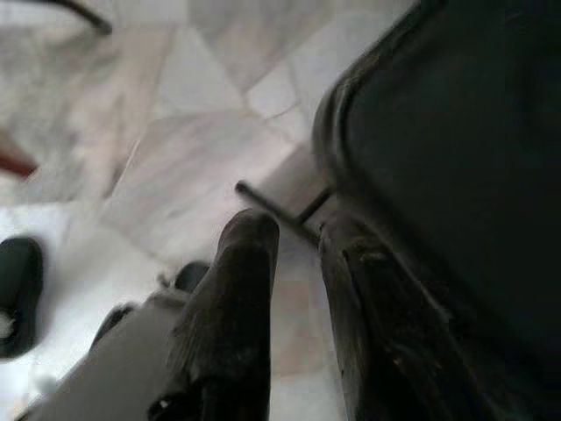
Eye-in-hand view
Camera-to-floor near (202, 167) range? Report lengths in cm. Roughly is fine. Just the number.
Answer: 64
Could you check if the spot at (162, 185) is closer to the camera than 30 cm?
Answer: No.
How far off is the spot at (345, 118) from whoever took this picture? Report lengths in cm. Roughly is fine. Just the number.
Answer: 26
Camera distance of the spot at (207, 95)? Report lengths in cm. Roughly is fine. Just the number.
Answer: 64
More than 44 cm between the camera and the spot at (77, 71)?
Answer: Yes.
